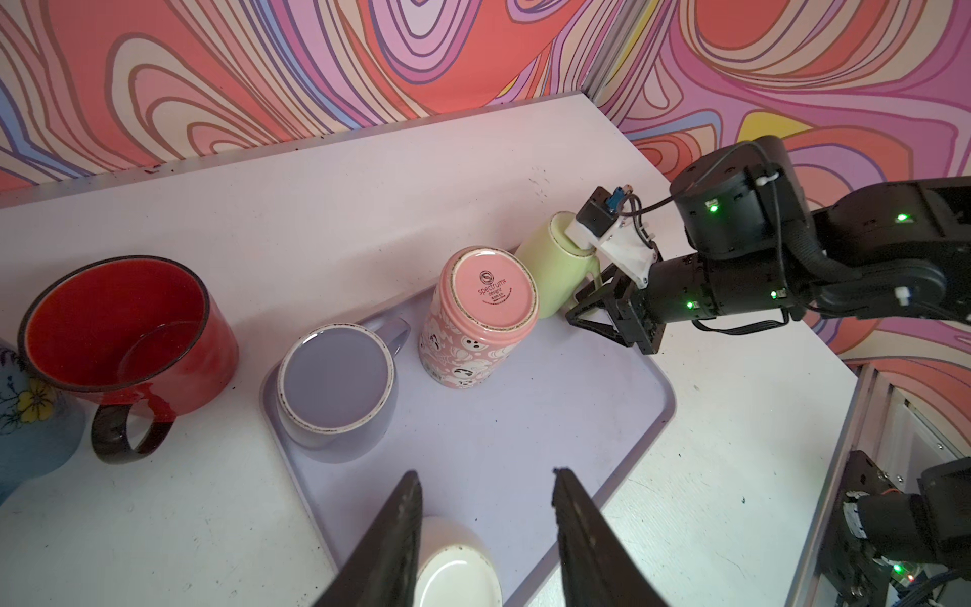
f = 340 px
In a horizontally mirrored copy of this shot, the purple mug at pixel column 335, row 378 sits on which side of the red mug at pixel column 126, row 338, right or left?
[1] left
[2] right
1
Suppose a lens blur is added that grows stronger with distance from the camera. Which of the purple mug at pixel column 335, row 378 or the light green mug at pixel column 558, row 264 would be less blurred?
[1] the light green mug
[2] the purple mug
2
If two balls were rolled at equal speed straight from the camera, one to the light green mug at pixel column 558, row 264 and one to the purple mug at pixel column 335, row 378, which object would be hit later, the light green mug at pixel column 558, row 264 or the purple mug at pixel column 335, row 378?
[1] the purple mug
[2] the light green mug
2
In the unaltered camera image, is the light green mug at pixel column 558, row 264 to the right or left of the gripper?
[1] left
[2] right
2
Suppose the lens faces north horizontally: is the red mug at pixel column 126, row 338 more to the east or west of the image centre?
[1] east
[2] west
2
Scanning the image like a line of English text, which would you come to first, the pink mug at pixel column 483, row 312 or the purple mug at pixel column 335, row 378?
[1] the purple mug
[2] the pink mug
1
